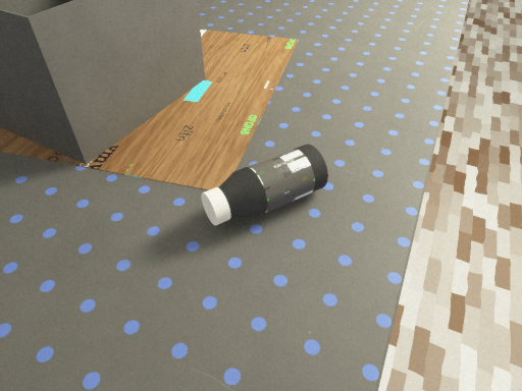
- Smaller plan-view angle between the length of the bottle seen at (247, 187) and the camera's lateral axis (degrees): 31°
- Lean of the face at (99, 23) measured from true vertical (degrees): 0°
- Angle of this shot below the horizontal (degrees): 44°
